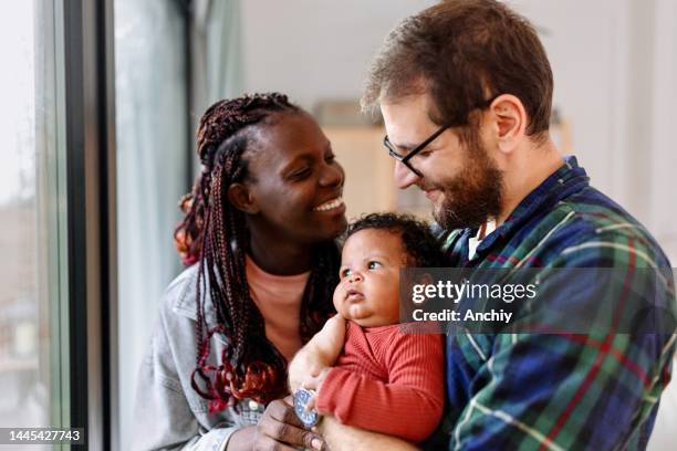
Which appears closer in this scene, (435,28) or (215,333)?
(435,28)

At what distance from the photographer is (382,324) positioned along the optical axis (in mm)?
1211

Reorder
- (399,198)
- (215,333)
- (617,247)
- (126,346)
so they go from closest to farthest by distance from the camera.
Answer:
(617,247) < (215,333) < (126,346) < (399,198)

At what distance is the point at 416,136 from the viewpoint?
1.10m

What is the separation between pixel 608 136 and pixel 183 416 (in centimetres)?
385

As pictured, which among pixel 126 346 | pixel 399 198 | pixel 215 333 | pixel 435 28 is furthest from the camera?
pixel 399 198

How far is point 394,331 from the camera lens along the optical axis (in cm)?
117

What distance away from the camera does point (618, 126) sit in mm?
4430

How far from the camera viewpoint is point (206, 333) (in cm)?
141

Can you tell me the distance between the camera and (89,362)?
4.82 ft

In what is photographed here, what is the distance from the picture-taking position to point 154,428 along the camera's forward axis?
1396 mm

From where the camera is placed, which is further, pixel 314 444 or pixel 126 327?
pixel 126 327

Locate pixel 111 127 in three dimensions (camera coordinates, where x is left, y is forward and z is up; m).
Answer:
(0.50, 1.51, 0.21)

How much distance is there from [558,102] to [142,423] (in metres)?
3.85

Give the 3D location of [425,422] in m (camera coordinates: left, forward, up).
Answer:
(-0.14, 1.08, -0.31)

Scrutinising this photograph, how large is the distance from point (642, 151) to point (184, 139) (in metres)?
2.86

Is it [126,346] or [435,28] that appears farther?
[126,346]

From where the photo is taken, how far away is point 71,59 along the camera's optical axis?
1409 millimetres

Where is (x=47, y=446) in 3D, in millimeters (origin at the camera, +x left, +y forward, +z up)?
(582, 1381, -441)

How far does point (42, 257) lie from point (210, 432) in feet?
1.60

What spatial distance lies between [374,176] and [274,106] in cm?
267

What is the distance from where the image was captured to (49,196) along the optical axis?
4.65 ft

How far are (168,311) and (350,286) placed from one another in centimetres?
44
